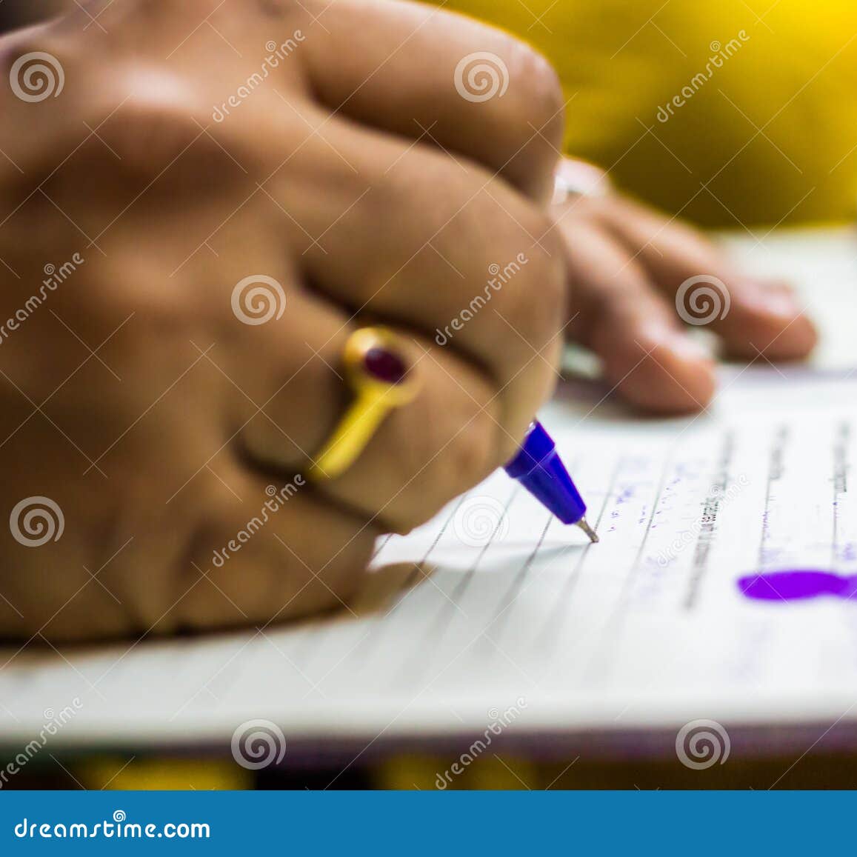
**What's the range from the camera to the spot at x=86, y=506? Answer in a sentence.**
I'd say 24.0 centimetres.

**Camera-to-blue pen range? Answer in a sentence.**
It's about 26.7 centimetres away.

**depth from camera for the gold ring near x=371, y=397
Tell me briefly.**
Roughly 24.1 centimetres.

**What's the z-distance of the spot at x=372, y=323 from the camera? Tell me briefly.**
24.6 centimetres, roughly.

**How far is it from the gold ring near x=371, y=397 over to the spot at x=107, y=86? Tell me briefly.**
Roughly 5.4 centimetres in a straight line.

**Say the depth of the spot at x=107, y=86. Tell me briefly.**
Looks like 23.8 centimetres.

